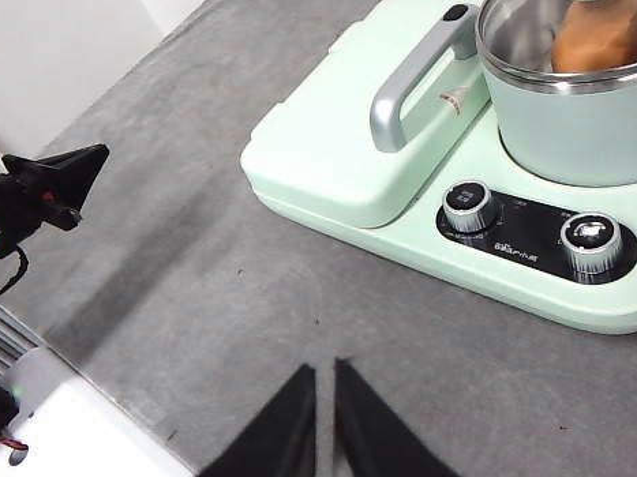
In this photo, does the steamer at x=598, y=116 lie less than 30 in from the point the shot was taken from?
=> yes
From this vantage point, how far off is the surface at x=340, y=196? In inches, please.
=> about 18.0 in
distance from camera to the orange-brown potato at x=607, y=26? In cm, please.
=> about 37.5 cm
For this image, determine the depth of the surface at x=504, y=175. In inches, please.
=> about 17.4 in
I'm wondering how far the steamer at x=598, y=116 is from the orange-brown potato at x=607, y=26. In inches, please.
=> about 2.5 in
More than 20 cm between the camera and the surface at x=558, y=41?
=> yes
